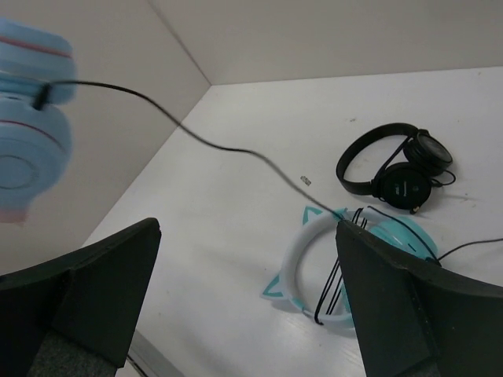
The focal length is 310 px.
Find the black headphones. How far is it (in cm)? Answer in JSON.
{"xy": [402, 184], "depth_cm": 43.9}
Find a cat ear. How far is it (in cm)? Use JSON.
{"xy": [273, 292], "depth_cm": 45.2}
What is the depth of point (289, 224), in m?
0.55
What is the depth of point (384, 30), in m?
0.59
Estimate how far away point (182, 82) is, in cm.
97.6
